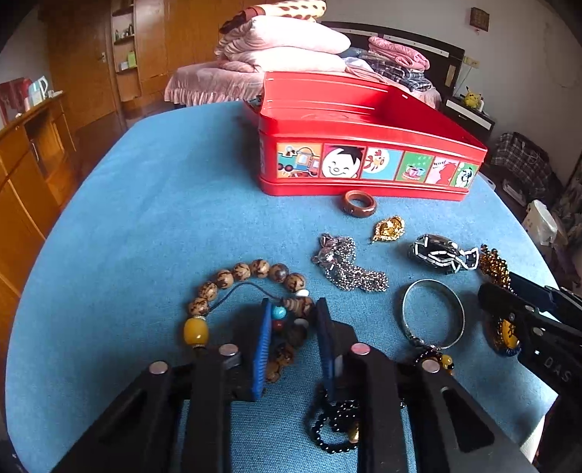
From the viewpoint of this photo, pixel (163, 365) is 63 millimetres away.
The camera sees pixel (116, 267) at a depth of 133 millimetres.
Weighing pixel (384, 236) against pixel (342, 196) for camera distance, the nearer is pixel (384, 236).
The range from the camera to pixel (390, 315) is 122 millimetres.
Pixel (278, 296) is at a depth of 129 millimetres.
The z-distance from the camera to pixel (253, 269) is 136 millimetres.
